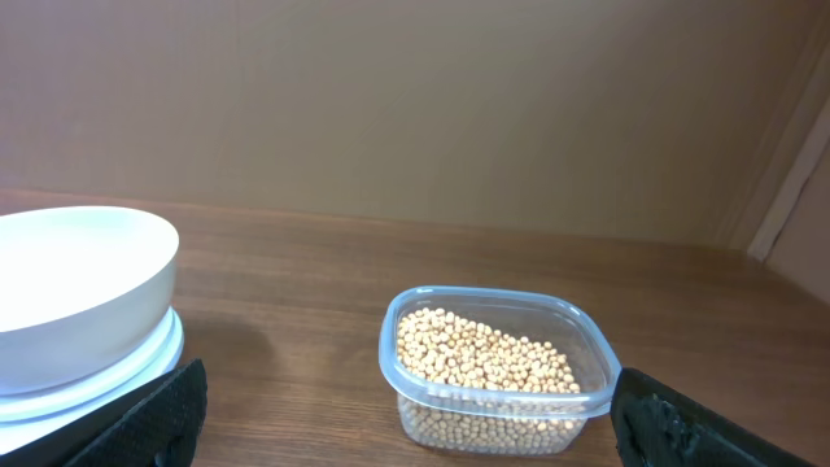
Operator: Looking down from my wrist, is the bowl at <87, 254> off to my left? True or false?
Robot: True
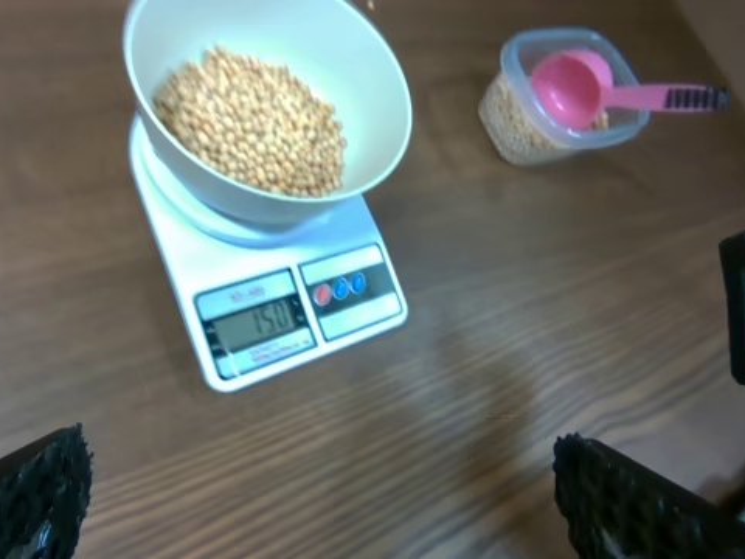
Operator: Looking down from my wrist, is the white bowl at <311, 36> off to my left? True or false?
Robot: True
